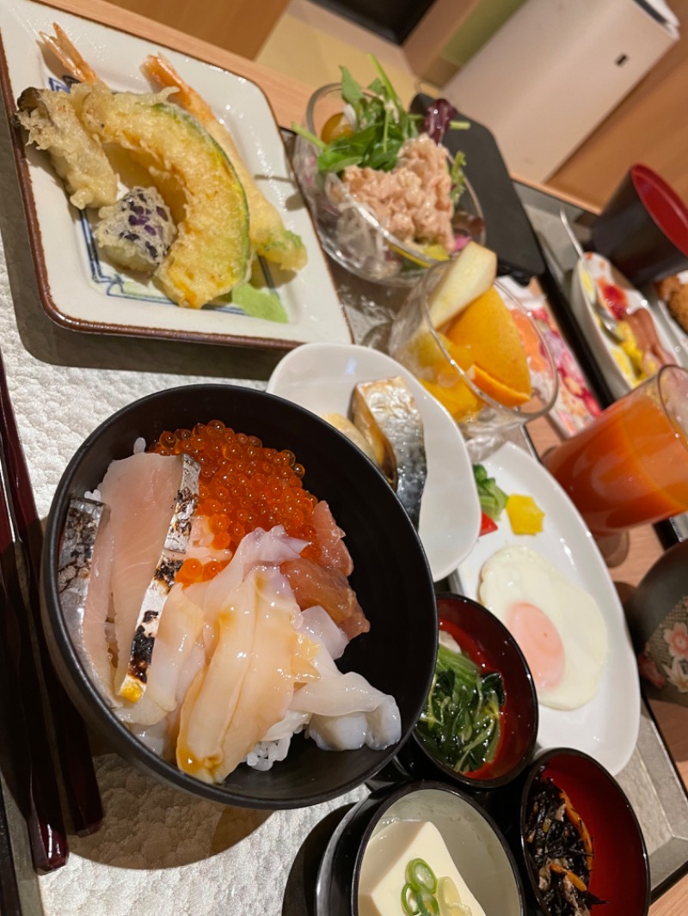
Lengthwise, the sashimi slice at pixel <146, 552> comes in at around 7.4cm.
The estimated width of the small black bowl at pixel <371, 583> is 14.2cm.
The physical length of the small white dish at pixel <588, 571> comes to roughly 16.5cm.
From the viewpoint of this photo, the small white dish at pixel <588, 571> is 42.0cm away.
